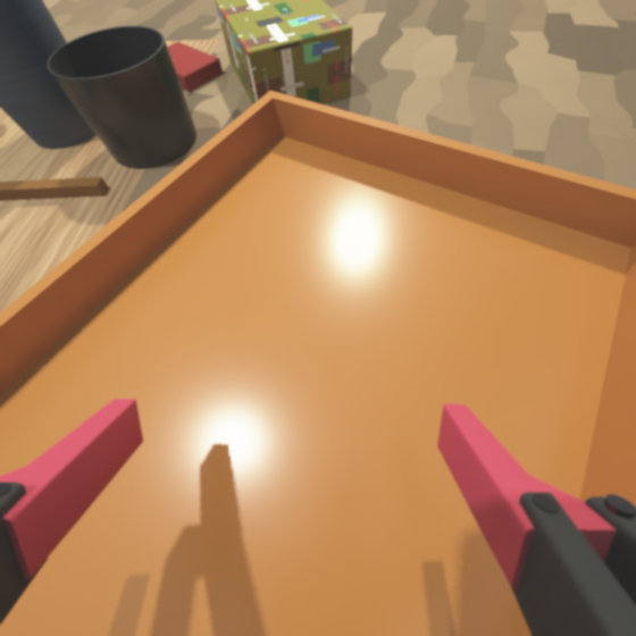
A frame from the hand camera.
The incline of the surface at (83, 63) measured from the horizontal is 88 degrees.
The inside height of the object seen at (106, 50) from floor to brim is 0.07 m.
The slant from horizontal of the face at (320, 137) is 90 degrees.
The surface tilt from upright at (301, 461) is 90 degrees.
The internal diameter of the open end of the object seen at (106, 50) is 0.08 m.
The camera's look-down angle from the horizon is 61 degrees.
